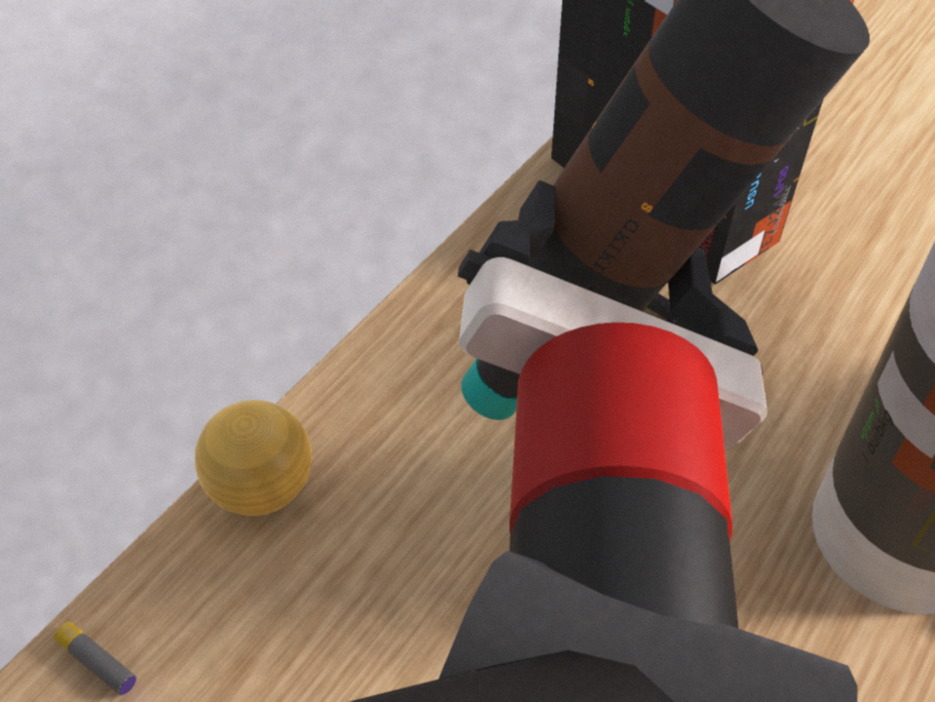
Which is closer: the bottle at (683, 147), the ball at (252, 457)? Reply in plain English.
Answer: Pretty sure it's the bottle.
Which is closer: point (35, 110), point (878, 428)? Reply in plain English.
Answer: Pretty sure it's point (878, 428).
Which is closer: point (547, 72), the battery at (94, 658)? Reply in plain English.
Answer: Pretty sure it's the battery at (94, 658).
Which is closer: point (734, 519), point (891, 379)? Reply in plain English.
Answer: Pretty sure it's point (891, 379).
Which is closer: point (111, 587), point (686, 333)? Reply in plain English.
Answer: Pretty sure it's point (686, 333).
how far is point (686, 333) from the ball at (252, 457) in real life
Use cm. Reply in plain English.
Answer: Around 22.0 centimetres.
